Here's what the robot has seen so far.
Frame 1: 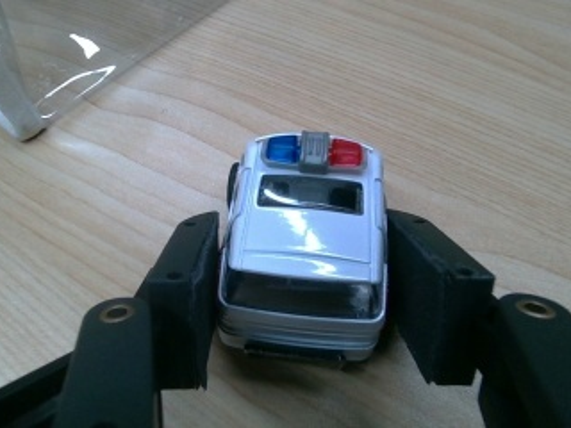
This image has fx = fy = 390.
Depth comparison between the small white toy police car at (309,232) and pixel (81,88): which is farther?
pixel (81,88)
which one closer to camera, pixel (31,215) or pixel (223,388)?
pixel (223,388)
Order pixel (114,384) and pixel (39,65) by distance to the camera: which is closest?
pixel (114,384)
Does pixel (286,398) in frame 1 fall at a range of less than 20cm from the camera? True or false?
true
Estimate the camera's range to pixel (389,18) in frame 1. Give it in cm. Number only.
17.8
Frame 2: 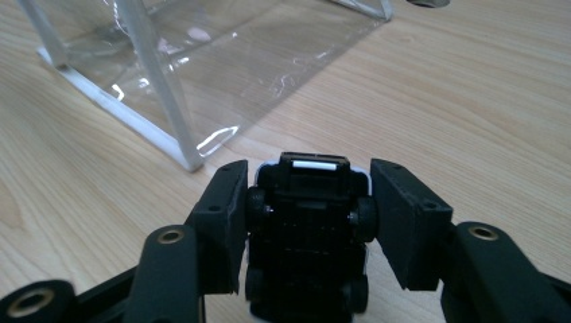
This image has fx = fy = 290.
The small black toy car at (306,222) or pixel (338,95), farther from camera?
pixel (338,95)
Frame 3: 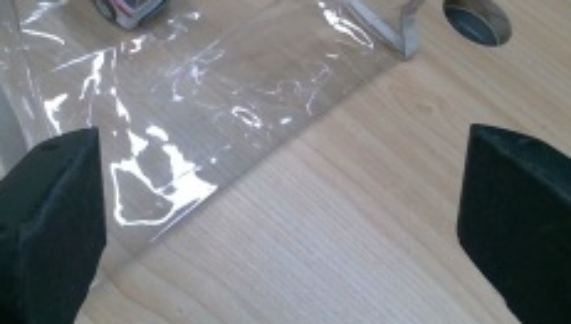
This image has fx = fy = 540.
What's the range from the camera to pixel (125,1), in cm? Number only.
25.9
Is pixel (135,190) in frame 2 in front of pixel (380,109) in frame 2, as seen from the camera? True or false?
true
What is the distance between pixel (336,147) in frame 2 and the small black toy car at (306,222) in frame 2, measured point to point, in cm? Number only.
10.4
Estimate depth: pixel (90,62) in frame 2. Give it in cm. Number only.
24.7
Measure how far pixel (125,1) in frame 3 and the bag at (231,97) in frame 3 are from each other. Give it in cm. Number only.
7.3
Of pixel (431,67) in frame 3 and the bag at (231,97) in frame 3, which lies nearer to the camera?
bag at (231,97) in frame 3
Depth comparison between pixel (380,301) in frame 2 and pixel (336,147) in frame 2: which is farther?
pixel (336,147) in frame 2
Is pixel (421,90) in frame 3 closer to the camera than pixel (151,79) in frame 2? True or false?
false
